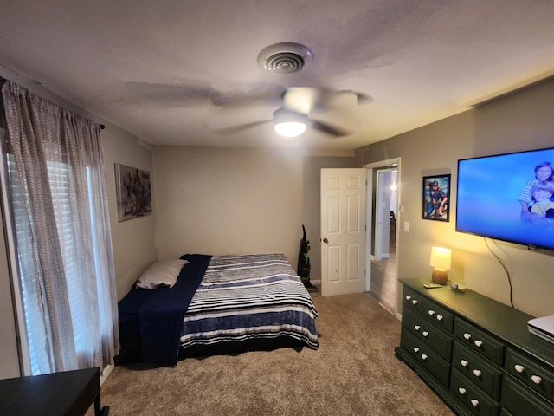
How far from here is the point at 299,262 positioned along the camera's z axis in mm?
3971

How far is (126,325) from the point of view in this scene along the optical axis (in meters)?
2.22

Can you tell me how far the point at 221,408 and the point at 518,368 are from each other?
1955 millimetres

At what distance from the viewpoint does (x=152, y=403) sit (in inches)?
73.2

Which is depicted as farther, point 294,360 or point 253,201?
point 253,201

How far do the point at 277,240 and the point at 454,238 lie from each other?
2.49 metres

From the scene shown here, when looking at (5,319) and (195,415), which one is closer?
(5,319)

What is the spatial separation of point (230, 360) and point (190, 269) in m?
1.36

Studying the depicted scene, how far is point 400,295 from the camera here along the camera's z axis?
9.95ft

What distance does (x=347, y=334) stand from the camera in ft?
8.89

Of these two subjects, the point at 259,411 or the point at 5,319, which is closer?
the point at 5,319

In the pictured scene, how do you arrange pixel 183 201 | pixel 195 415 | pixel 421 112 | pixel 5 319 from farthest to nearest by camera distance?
pixel 183 201 > pixel 421 112 > pixel 195 415 > pixel 5 319

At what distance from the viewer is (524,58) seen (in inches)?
49.4

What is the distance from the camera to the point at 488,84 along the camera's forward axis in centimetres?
157

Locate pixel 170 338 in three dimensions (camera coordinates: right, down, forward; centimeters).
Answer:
(-100, 123, 224)

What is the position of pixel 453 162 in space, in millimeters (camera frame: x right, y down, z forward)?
(1661, -429, 2242)

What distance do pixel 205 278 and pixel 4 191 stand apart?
2055mm

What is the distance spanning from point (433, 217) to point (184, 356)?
2896mm

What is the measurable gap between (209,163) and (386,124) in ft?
8.44

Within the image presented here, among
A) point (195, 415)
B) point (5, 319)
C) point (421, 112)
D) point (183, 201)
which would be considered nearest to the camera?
point (5, 319)

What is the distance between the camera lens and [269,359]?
2.33 meters

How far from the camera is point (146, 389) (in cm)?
199

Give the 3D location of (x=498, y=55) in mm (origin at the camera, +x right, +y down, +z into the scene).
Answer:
(1139, -783, 1225)
